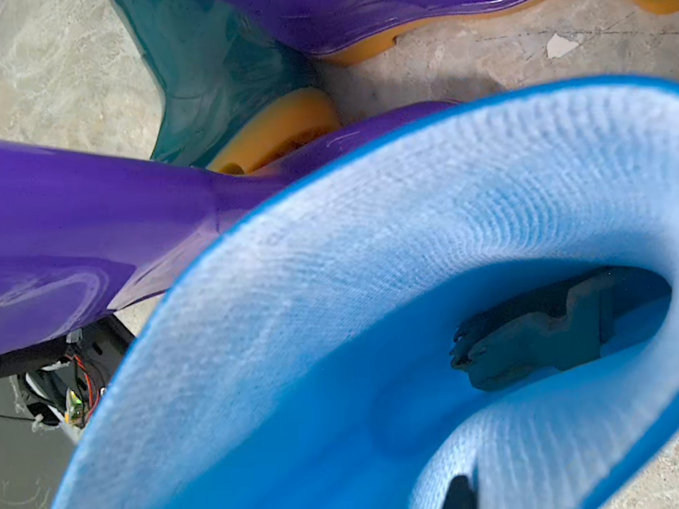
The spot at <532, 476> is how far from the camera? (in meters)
~0.073m

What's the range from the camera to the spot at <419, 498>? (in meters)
~0.093m

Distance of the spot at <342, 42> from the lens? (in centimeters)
~33.7cm

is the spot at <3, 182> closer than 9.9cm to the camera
No

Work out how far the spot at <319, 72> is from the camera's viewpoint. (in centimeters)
~38.0cm

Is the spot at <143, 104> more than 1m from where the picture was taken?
No

